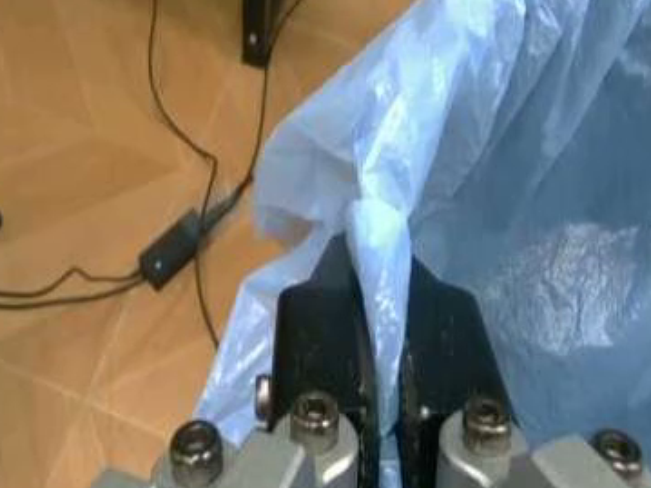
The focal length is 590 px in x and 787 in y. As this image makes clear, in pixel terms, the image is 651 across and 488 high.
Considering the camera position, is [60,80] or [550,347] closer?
[550,347]

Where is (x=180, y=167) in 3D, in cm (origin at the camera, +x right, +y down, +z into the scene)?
(-28.3, -11.1, 115.2)

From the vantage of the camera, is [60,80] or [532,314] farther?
[60,80]

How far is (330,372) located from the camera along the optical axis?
0.098 meters

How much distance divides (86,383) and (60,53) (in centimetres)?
59.8

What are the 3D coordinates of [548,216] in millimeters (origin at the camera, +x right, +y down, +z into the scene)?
(73, -7, 194)

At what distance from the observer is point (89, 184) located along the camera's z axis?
1.109 metres

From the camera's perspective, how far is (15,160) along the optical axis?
1116mm

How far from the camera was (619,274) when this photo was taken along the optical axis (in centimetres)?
19.7

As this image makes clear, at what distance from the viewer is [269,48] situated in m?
1.292

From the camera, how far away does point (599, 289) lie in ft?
0.653

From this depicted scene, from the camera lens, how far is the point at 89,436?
0.895m

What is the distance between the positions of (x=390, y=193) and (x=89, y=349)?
37.18 inches

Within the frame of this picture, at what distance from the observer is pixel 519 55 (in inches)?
6.12

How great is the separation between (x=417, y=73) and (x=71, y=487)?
881 millimetres

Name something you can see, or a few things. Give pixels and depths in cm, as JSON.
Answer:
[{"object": "puffy light-blue bag", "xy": [648, 178], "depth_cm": 18.5}]

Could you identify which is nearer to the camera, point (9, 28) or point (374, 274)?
point (374, 274)

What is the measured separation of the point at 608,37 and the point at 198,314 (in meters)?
0.911
